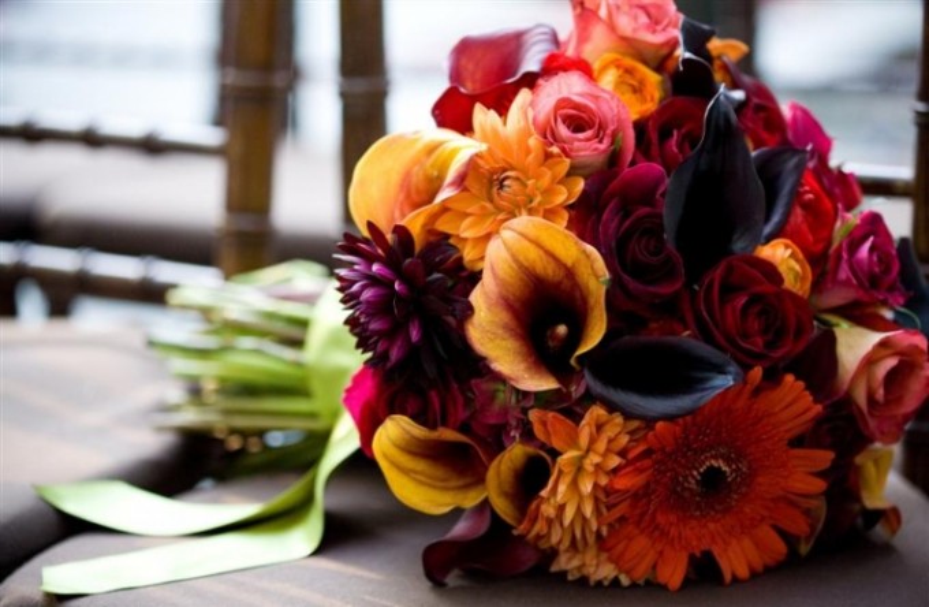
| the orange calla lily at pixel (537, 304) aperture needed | 5.7 cm. |
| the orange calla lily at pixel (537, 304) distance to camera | 81.9 cm. |
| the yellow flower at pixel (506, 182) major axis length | 7.3 cm. |
